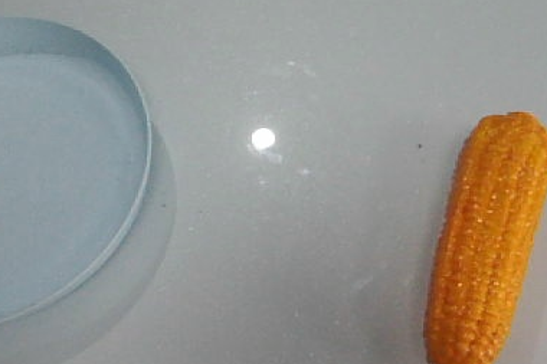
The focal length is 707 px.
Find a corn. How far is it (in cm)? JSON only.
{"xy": [494, 245], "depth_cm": 31.5}
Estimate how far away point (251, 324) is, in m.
0.351
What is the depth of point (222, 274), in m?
0.362
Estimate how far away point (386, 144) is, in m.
0.381
